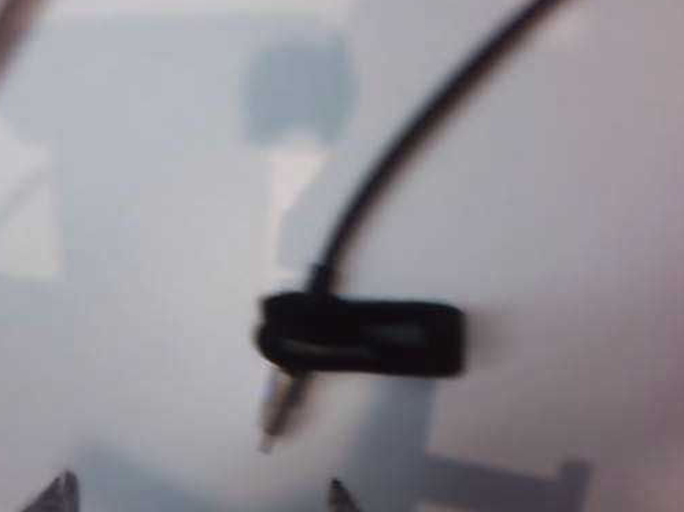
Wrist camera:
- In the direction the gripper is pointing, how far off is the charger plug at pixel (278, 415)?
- Roughly 2.0 inches.
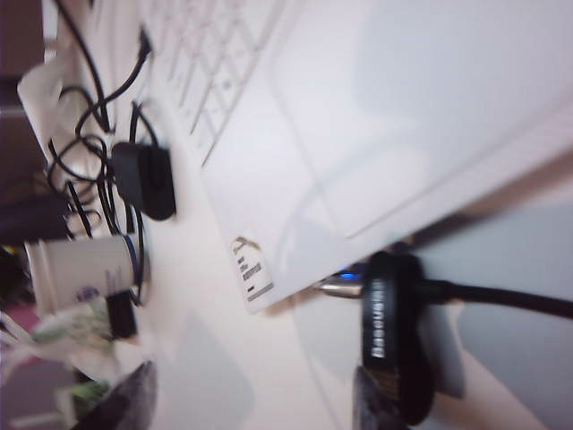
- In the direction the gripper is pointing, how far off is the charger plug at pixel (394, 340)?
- Roughly 0.6 inches.
